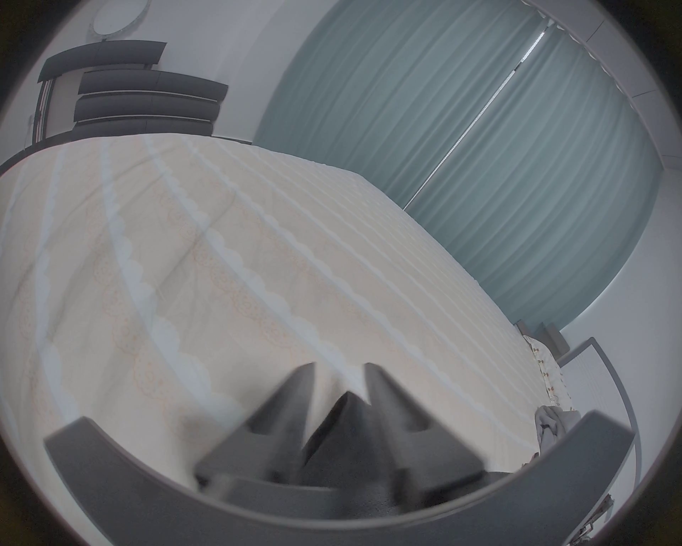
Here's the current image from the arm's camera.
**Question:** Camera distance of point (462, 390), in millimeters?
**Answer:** That's 189 mm.

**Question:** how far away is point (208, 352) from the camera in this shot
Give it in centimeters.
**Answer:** Roughly 9.0 cm.

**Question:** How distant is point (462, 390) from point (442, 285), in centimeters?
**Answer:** Approximately 27.5 cm.

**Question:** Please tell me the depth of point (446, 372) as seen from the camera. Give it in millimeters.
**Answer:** I'd say 196 mm.

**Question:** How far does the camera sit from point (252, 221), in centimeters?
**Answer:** That's 19.3 cm.

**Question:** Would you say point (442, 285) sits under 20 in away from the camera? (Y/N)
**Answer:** Y

